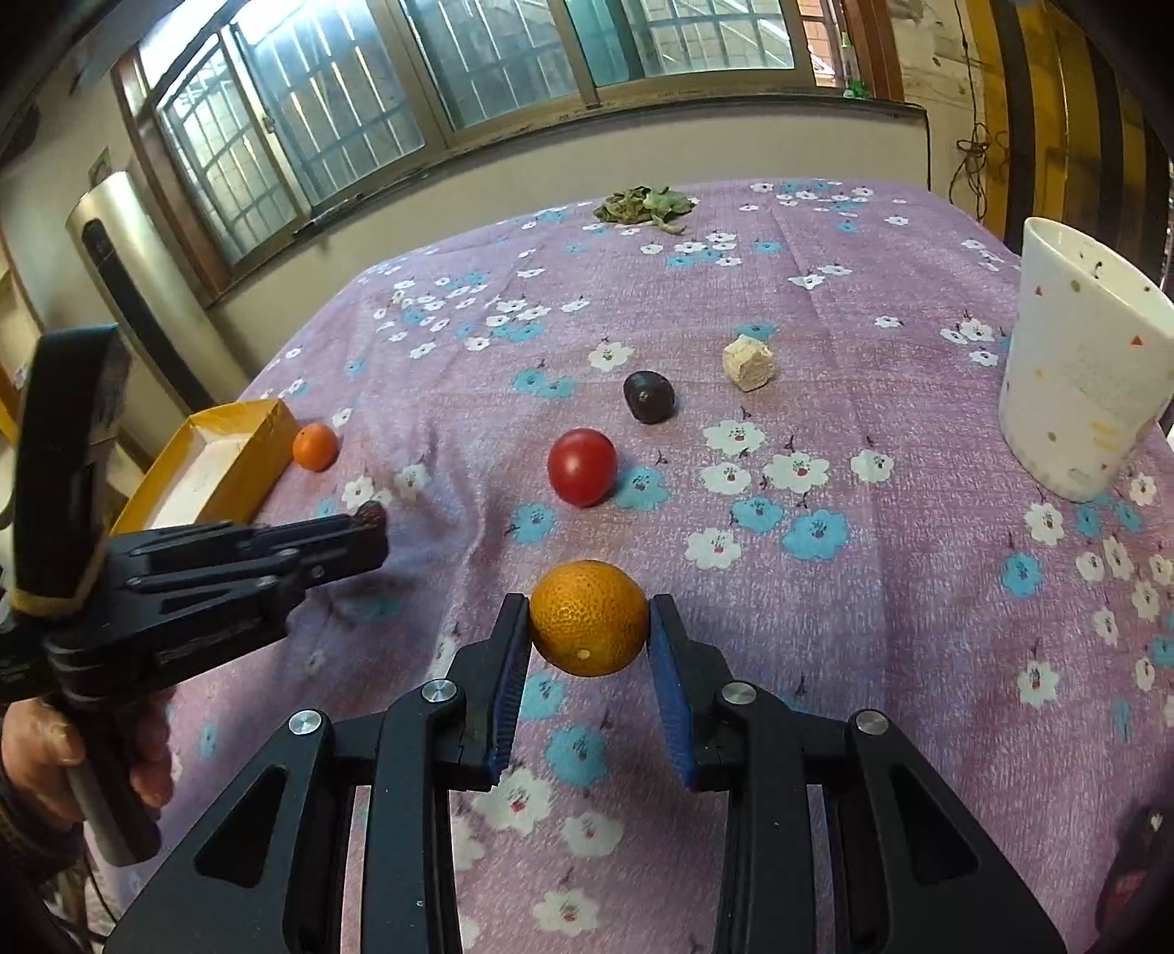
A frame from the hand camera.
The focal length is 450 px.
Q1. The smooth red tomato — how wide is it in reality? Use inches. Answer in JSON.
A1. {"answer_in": 1.2}

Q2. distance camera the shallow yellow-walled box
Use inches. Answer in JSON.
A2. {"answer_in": 10.9}

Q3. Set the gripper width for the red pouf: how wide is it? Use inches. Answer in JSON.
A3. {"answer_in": null}

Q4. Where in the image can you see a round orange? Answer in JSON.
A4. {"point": [589, 628]}

